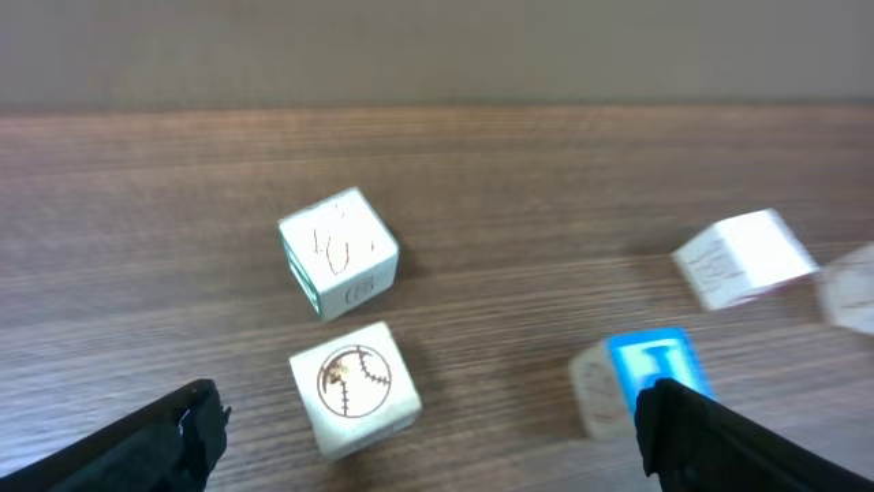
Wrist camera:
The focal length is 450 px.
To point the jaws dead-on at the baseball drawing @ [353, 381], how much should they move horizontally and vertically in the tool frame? Go 2.4 cm left and 2.0 cm down.
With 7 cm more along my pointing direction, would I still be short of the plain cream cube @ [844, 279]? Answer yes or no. yes
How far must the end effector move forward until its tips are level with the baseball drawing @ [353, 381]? Close to 2.8 cm.
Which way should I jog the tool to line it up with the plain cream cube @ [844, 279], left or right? Right.
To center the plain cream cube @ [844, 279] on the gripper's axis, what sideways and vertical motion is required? Go 18.1 cm right and 2.7 cm down.
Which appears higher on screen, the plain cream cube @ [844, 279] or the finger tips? The plain cream cube @ [844, 279] is higher in the image.
